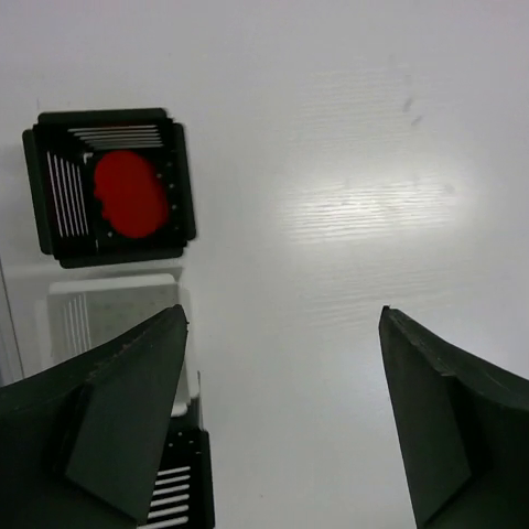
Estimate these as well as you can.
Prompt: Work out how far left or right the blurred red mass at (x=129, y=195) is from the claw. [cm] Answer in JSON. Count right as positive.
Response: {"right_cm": -11.1}

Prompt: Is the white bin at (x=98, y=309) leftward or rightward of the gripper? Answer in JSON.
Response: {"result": "left"}

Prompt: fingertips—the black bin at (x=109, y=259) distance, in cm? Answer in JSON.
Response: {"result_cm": 14.5}

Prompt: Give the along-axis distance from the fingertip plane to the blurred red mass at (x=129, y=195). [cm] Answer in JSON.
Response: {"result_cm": 14.8}

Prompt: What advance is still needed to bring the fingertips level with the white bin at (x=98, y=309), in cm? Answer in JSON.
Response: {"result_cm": 6.6}

